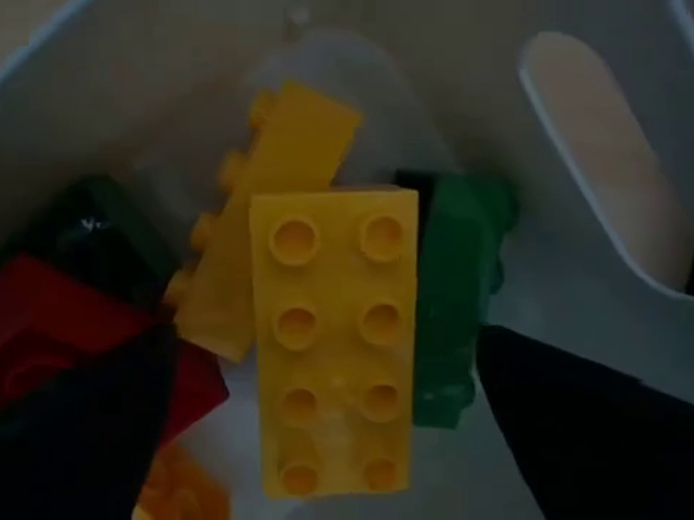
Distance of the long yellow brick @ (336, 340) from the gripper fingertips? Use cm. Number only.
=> 1.7
